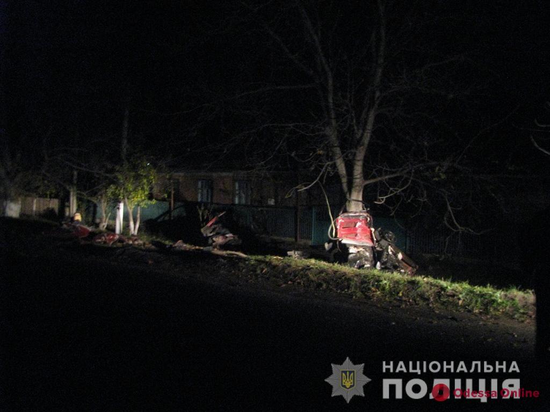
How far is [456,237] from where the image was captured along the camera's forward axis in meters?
14.6

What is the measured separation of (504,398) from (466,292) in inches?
167

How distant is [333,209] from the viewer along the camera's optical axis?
1778 centimetres

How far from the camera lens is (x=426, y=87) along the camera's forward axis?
12000 millimetres

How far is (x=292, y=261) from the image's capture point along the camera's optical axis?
12.2 m

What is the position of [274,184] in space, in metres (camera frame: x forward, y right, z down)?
(22.41, -0.03, -0.92)

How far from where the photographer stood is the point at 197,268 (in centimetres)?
1206

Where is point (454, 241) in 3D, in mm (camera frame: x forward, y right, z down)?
(14633, 4970, 976)

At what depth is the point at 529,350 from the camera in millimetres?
6219

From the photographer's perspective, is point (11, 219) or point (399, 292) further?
point (11, 219)

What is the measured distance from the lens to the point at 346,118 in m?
12.8

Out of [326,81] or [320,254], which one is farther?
[320,254]

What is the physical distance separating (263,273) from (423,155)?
551 centimetres

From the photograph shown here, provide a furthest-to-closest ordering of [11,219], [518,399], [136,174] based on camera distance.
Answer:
1. [11,219]
2. [136,174]
3. [518,399]

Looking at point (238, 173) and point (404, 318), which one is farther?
point (238, 173)

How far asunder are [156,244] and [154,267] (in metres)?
4.76

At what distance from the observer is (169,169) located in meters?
20.0

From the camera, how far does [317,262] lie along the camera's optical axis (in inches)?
496

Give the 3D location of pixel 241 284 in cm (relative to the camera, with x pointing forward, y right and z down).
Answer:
(1034, -65, 154)

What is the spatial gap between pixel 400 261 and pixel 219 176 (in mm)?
13874

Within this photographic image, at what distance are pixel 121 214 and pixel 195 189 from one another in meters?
7.97

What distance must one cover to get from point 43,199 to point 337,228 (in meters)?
19.1

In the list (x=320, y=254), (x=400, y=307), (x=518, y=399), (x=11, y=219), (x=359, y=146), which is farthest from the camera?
(x=11, y=219)
